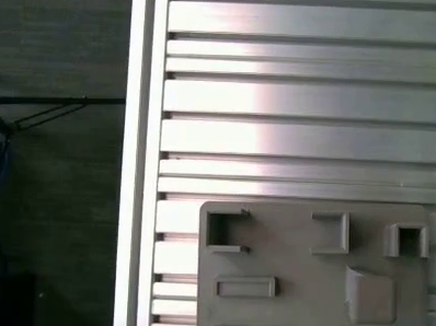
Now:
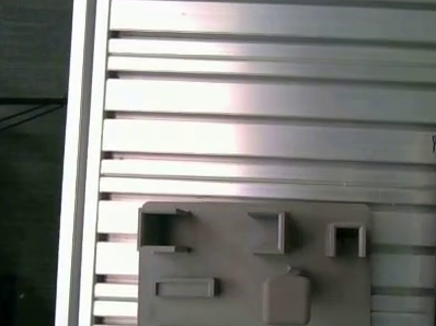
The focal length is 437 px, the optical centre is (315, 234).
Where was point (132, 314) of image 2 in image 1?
[190, 313]
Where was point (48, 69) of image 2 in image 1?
[68, 69]
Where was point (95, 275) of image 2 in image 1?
[154, 274]
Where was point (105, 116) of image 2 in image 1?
[163, 116]
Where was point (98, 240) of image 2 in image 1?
[156, 239]
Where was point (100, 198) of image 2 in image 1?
[158, 198]
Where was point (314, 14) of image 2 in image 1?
[371, 17]
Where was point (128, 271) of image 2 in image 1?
[186, 271]
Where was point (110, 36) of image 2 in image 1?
[168, 38]
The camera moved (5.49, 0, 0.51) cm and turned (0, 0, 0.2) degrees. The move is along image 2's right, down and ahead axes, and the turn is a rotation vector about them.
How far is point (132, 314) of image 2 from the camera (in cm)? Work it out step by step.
Same point in image 1: (190, 313)
Lens distortion: small
Corrected for the turn = (190, 313) rotated by (0, 0, -0.2) degrees = (190, 313)
Shift in x = 190 - 132 = 58 px
Pixels from centre = 190 - 315 = -125 px
Depth = (focal length * move right - pixels from centre * move ahead) / shift = (437 * 5.49 - (-125) * 0.51) / 58 = (2399.13 - (-63.75)) / 58 = 2462.88 / 58 = 42.5 cm
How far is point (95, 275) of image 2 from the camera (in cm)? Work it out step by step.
Same point in image 1: (154, 274)
Lens distortion: small
Corrected for the turn = (154, 274) rotated by (0, 0, -0.2) degrees = (154, 275)
Shift in x = 154 - 95 = 59 px
Pixels from centre = 154 - 315 = -161 px
Depth = (focal length * move right - pixels from centre * move ahead) / shift = (437 * 5.49 - (-161) * 0.51) / 59 = (2399.13 - (-82.11)) / 59 = 2481.24 / 59 = 42.1 cm
